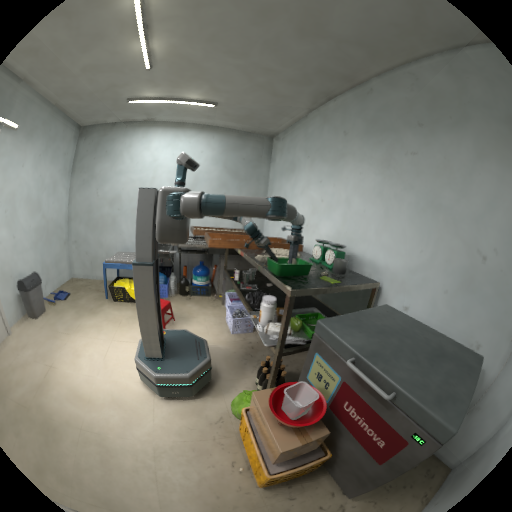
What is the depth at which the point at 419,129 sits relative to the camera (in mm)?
754

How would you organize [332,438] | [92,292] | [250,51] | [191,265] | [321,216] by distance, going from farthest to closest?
1. [191,265]
2. [92,292]
3. [321,216]
4. [250,51]
5. [332,438]

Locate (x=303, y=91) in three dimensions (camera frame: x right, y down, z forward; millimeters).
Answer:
(514, -1780, 1500)

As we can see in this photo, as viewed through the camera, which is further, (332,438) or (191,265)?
(191,265)

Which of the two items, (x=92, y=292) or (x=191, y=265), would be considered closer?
(x=92, y=292)

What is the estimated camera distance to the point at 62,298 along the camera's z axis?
1660mm

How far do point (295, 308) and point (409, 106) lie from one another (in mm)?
1887

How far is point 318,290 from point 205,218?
2.445 m

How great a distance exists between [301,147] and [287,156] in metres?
0.382

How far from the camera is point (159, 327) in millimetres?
1059

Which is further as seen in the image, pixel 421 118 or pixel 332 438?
pixel 421 118

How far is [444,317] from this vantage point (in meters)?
0.684

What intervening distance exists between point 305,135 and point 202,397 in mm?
2916

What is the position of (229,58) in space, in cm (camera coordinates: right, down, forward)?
(-23.8, -177.2, 105.9)

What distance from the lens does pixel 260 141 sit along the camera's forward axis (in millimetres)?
2942

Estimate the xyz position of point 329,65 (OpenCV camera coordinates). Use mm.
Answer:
(640, -1658, 992)

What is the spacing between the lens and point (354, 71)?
968mm

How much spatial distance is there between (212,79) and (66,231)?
3184 millimetres

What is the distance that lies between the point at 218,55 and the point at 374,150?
5.214ft

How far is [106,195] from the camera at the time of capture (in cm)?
231.1

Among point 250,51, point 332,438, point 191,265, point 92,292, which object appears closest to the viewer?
point 332,438

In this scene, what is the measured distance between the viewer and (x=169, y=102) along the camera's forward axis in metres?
1.709

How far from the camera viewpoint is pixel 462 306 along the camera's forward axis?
582 millimetres
